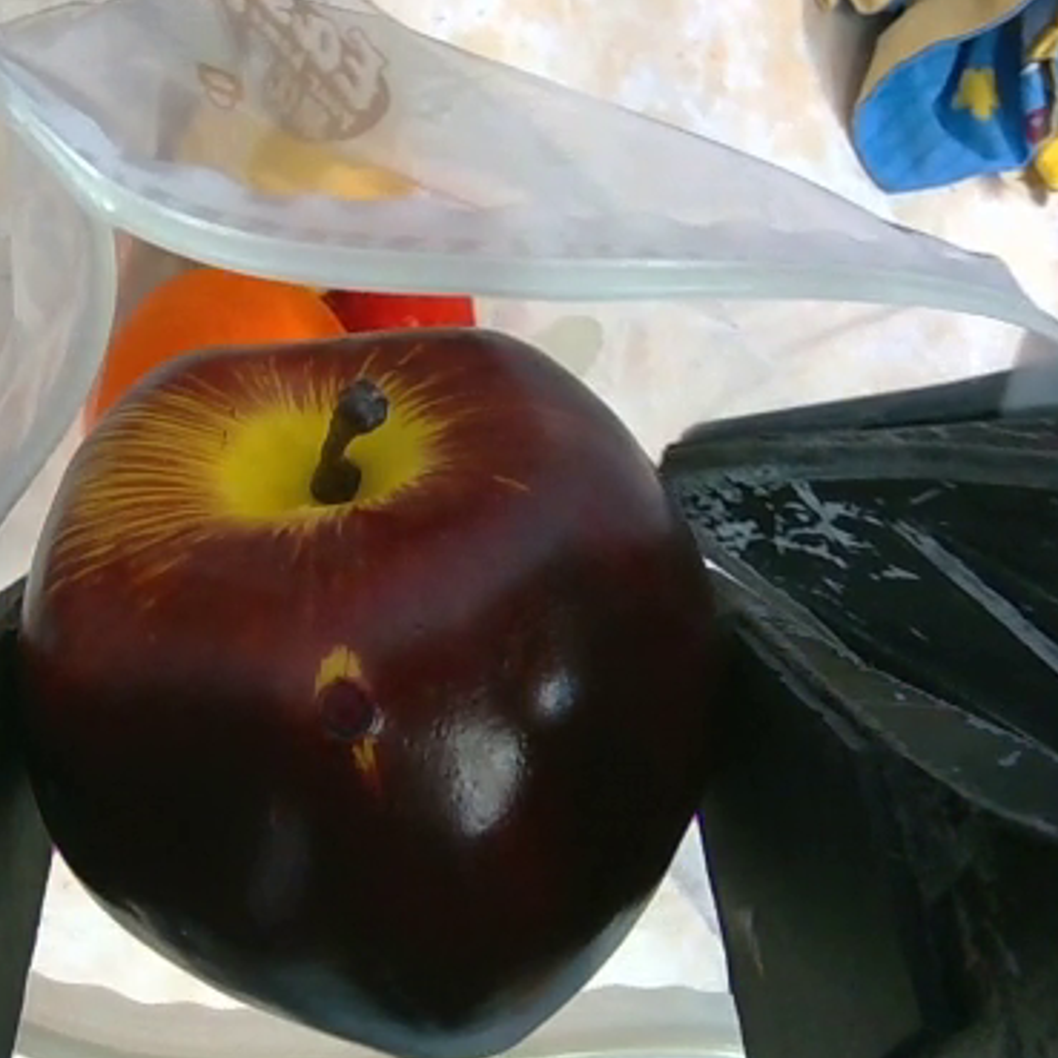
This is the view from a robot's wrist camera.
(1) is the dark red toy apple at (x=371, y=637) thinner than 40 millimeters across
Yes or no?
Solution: no
